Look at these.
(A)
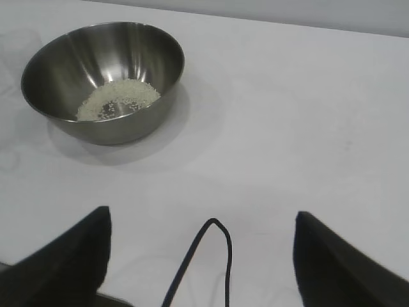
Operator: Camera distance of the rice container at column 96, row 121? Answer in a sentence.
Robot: In this image, the depth of the rice container at column 96, row 121 is roughly 14.7 in.
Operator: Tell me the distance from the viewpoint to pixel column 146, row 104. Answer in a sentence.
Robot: Seen from the camera, pixel column 146, row 104 lies at a depth of 20.0 in.
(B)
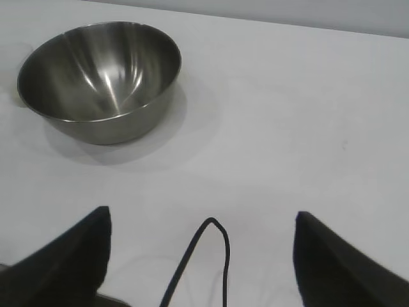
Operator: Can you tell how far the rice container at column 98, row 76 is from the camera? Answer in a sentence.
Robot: From the lens, the rice container at column 98, row 76 is about 20.6 in away.
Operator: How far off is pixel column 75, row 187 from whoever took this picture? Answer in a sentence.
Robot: The camera sees pixel column 75, row 187 at a depth of 16.4 in.
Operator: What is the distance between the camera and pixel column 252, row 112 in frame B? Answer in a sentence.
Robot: The range from the camera to pixel column 252, row 112 in frame B is 20.0 in.
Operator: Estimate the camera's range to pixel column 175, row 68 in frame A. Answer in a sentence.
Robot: The distance between the lens and pixel column 175, row 68 in frame A is 18.9 in.
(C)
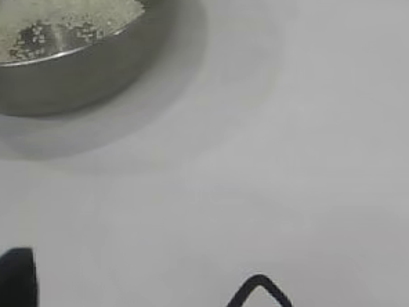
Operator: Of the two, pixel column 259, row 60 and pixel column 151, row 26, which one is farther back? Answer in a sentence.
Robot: Comparing pixel column 259, row 60 with pixel column 151, row 26, the object at greater depth is pixel column 259, row 60.
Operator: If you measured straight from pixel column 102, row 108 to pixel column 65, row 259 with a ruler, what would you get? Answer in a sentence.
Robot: A string stretched from pixel column 102, row 108 to pixel column 65, row 259 would measure 4.4 in.
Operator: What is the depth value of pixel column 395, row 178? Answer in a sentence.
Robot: Measured from the camera, pixel column 395, row 178 is 16.8 in away.
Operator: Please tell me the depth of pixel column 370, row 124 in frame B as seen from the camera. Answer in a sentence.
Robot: Pixel column 370, row 124 in frame B is at a depth of 19.3 in.
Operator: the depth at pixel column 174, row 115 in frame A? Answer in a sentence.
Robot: Along the camera's viewing axis, pixel column 174, row 115 in frame A is 19.9 in out.
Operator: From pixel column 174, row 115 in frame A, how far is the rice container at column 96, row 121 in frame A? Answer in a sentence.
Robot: From pixel column 174, row 115 in frame A to the rice container at column 96, row 121 in frame A it is 6.0 in.
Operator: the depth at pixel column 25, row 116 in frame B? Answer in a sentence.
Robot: Relative to the camera, pixel column 25, row 116 in frame B sits at a depth of 19.8 in.
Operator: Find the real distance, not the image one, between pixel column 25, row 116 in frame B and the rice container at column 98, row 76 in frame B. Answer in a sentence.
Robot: Pixel column 25, row 116 in frame B and the rice container at column 98, row 76 in frame B sit about 4.8 in from each other.
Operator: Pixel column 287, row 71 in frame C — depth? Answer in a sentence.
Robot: The depth of pixel column 287, row 71 in frame C is 19.2 in.
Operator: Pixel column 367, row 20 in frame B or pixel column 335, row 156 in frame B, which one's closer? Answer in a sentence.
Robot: Weighing pixel column 335, row 156 in frame B against pixel column 367, row 20 in frame B for camera distance, the nearer is pixel column 335, row 156 in frame B.
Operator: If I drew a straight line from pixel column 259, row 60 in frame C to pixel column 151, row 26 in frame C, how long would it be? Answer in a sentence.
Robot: The straight-line distance between pixel column 259, row 60 in frame C and pixel column 151, row 26 in frame C is 4.2 in.
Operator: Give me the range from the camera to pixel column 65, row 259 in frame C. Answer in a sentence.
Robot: The camera sees pixel column 65, row 259 in frame C at a depth of 15.9 in.
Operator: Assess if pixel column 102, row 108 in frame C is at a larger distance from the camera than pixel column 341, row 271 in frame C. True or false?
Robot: True.
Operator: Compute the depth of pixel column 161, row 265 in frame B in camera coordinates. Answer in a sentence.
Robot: Measured from the camera, pixel column 161, row 265 in frame B is 13.9 in away.
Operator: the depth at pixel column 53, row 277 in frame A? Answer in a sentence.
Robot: The distance between the camera and pixel column 53, row 277 in frame A comes out to 3.1 in.
